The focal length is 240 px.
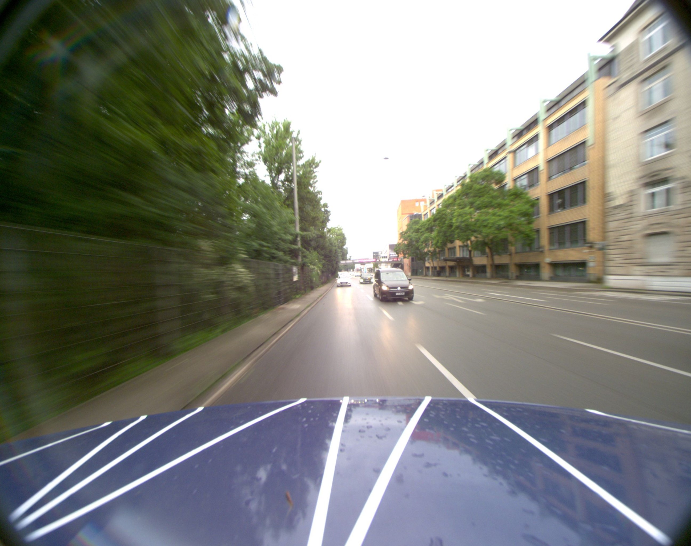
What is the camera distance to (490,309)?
9669 millimetres

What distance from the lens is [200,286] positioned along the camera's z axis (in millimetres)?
7166

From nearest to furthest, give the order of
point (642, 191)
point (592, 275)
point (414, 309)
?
1. point (414, 309)
2. point (642, 191)
3. point (592, 275)

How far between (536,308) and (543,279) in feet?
87.1

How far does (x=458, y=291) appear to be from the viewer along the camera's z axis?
17630 millimetres

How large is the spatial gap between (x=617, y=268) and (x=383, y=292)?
1810 cm

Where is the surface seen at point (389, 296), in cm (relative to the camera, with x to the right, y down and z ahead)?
(236, 113, 1344)

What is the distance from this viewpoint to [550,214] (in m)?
29.1

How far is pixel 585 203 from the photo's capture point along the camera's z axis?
2526cm

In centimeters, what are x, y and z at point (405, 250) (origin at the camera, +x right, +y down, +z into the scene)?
(1602, -690, 6684)

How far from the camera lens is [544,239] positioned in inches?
1175

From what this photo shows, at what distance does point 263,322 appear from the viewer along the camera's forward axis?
787 centimetres

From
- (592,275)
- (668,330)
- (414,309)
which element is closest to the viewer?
(668,330)

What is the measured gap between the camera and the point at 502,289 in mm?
18835

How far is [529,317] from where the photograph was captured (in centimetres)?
789

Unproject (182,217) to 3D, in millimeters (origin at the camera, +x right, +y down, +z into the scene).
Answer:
(-3160, -1120, 4665)

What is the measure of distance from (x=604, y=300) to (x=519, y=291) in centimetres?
539

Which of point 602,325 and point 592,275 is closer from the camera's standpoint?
point 602,325

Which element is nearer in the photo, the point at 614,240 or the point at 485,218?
the point at 614,240

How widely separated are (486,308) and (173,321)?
10.5 metres

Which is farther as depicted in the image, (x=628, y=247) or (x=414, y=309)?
(x=628, y=247)

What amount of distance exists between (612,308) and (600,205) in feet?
70.3

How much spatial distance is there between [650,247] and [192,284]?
2580 centimetres
